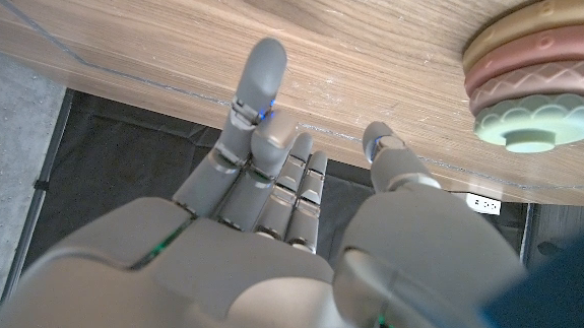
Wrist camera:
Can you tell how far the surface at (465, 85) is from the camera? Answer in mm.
About 198 millimetres.
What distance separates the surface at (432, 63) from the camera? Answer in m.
About 0.235 metres.
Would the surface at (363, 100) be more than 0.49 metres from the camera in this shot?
Nope.
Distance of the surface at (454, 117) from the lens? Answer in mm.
About 327 millimetres.
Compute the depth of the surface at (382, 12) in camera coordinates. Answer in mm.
About 192 millimetres.
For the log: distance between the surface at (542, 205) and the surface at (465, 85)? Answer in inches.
About 36.9 inches.
